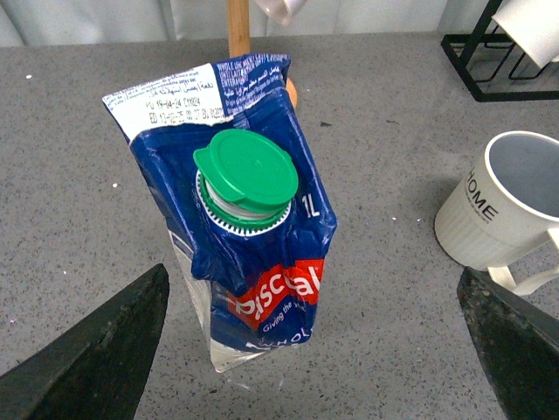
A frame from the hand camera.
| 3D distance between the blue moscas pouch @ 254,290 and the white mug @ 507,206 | 20.8 cm. |
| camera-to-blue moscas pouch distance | 11.6 cm. |
